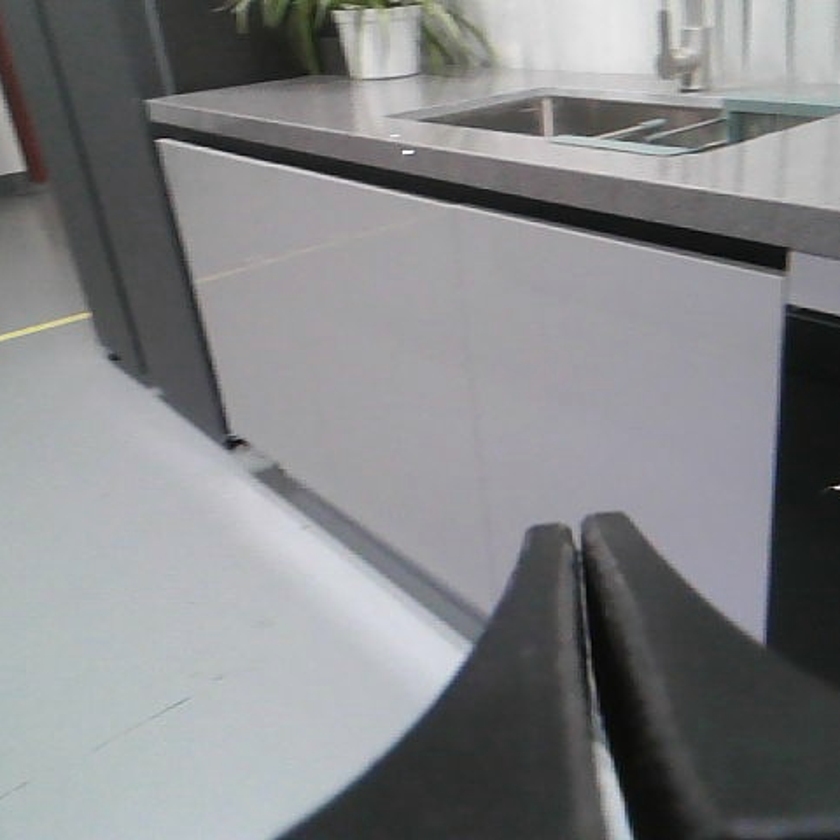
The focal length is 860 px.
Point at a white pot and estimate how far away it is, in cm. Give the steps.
Pixel: (377, 39)
Edge pixels: (341, 45), (420, 42)
Apparent size = √((420 − 341)² + (45 − 42)²) = 79 px
True size ≈ 15.4 cm
Distance = focal length × true size / apparent size = 860 × 15.4 / 79 = 167.6 cm
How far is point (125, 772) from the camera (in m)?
1.182
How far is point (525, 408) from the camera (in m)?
1.072
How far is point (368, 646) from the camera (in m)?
1.370
